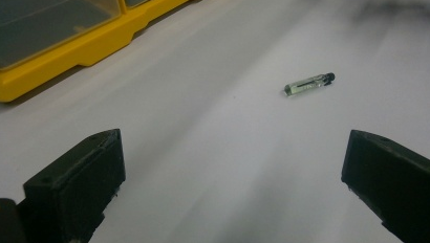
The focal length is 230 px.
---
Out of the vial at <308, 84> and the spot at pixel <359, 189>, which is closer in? the spot at pixel <359, 189>
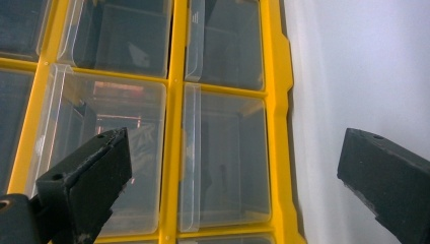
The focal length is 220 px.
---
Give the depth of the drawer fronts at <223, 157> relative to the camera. about 7.5 inches
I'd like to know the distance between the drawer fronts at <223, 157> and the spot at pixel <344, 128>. about 3.8 inches
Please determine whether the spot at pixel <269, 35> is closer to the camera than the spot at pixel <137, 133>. no
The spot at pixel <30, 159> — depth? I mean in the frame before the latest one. about 6.1 inches
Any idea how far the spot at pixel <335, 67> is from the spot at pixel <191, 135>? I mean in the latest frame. about 4.9 inches
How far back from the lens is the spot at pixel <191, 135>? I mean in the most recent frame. about 7.0 inches
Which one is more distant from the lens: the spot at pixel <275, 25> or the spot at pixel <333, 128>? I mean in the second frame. the spot at pixel <275, 25>
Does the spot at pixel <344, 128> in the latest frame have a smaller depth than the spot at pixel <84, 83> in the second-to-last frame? yes
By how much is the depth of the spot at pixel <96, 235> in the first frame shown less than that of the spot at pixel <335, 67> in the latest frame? 1.7 inches
